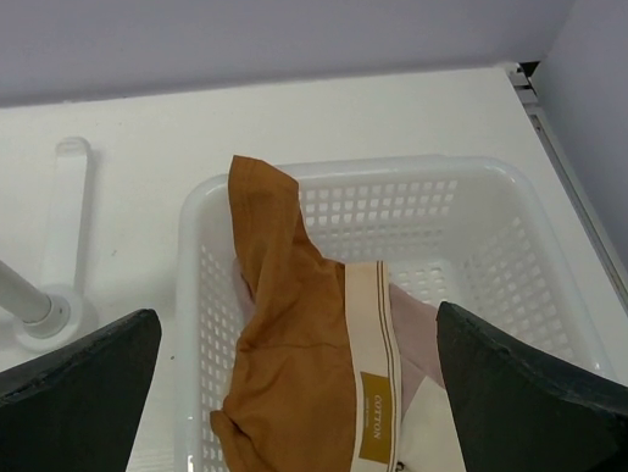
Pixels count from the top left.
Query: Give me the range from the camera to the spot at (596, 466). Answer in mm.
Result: The depth is 64 millimetres.
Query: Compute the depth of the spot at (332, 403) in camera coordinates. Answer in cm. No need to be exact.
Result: I'd estimate 30 centimetres.
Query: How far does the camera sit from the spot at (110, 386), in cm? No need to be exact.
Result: Roughly 11 centimetres.
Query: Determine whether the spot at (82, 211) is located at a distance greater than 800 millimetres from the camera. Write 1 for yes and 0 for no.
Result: 0
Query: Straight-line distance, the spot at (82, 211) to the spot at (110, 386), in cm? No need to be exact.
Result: Straight line: 37 centimetres.
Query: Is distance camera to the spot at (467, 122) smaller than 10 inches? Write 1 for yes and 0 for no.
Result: 0
